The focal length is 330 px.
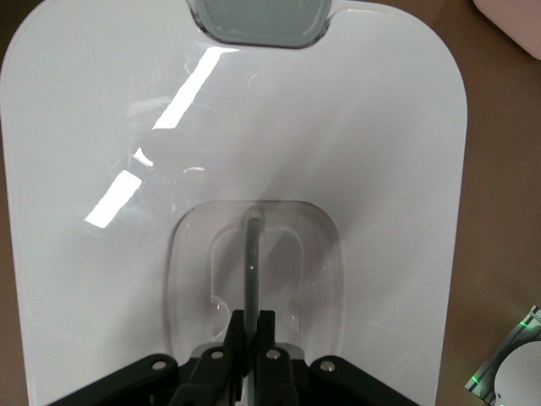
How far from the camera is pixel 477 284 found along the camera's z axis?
0.539m

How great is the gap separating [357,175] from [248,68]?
8.7 cm

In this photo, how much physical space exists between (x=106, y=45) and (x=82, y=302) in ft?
0.446

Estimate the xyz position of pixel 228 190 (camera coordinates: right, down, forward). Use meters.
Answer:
(-0.026, -0.009, 0.190)

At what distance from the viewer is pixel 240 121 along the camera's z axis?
0.179 meters

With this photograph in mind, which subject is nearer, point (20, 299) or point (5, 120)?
point (5, 120)

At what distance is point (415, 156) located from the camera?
193 mm

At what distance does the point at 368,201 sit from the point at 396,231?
0.087 feet

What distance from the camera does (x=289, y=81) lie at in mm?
177

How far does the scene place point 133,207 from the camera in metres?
0.180

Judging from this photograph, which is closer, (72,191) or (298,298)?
(72,191)

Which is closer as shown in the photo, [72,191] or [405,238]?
[72,191]

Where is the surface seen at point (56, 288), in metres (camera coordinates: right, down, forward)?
(-0.117, 0.044, 0.176)

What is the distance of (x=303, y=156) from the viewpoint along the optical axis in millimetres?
191

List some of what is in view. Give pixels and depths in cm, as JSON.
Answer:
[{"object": "handle bar", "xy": [252, 249], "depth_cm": 16.3}, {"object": "lid", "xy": [355, 127], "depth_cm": 18.8}]

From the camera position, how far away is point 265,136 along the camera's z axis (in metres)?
0.184

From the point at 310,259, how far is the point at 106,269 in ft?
0.394

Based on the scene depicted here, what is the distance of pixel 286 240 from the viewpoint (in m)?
0.203
